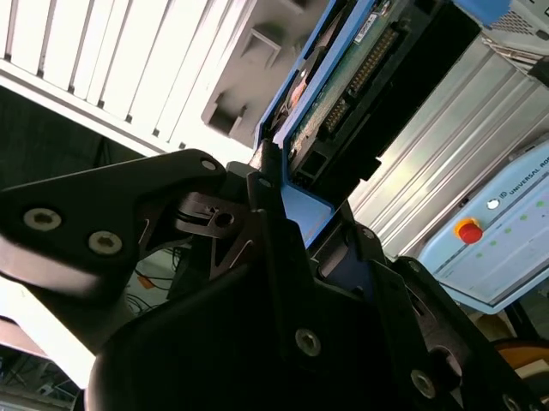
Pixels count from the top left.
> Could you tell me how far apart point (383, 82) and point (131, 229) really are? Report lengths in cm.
roughly 9.3 cm
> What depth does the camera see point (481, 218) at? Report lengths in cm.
roughly 48.6 cm
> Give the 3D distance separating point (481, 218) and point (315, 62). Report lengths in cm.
roughly 42.4 cm
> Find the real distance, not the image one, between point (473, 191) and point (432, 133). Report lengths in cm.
roughly 11.7 cm
